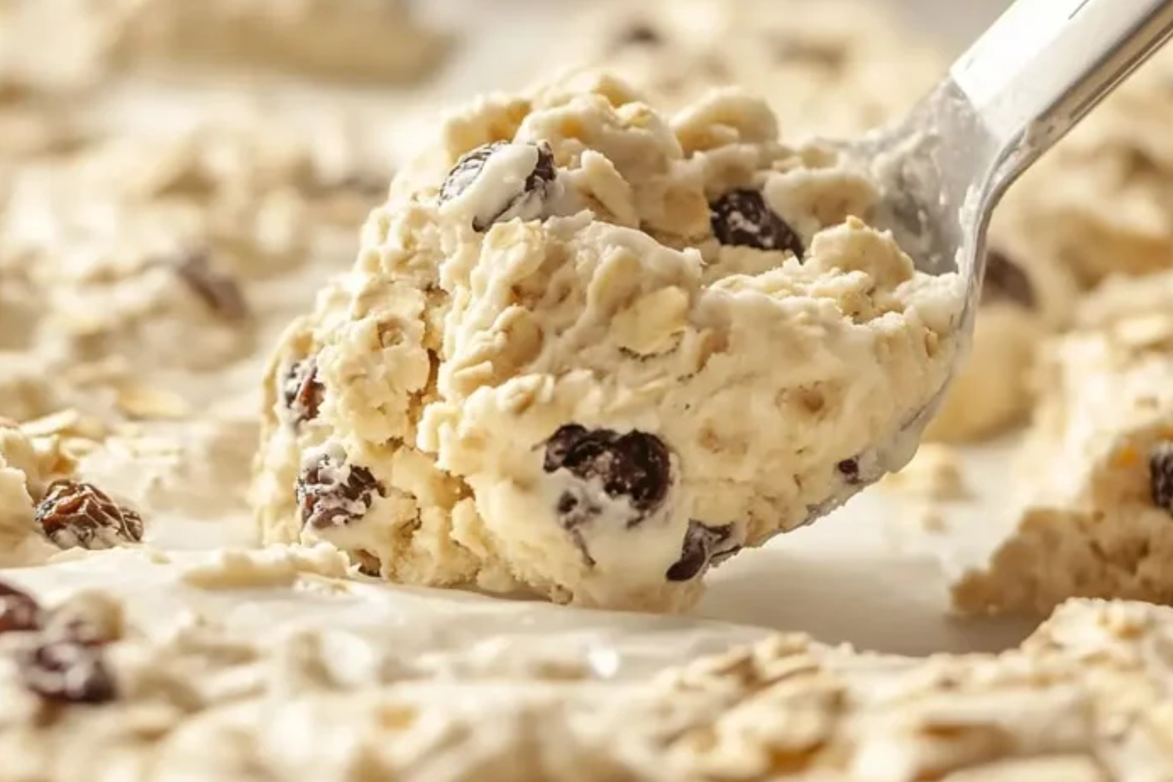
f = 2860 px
What does the raisin located at 611,468 measure across? Give it in millimeters. approx. 8 millimeters
Can I get the width of the small dough lump located at 601,352? Give it in millimeters. approx. 63 millimeters
